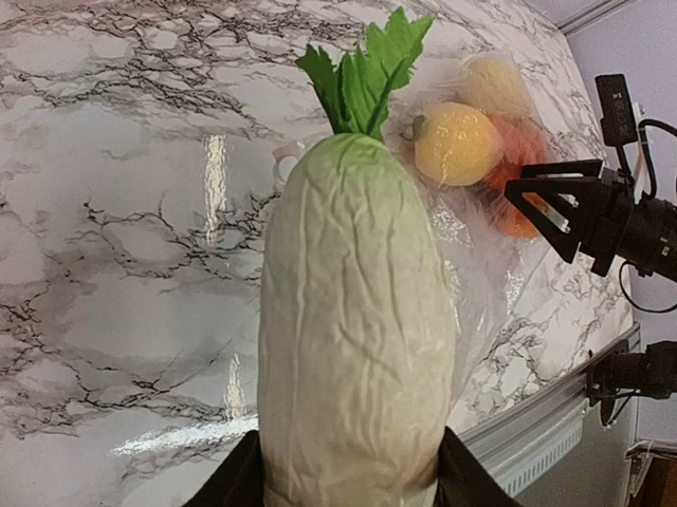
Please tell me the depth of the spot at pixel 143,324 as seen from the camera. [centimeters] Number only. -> 20.0
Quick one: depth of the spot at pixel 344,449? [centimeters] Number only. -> 6.5
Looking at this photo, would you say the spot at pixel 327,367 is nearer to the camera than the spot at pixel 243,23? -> yes
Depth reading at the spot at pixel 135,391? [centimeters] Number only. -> 19.0
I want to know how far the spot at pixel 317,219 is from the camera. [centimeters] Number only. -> 8.0
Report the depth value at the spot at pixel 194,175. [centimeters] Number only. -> 22.7
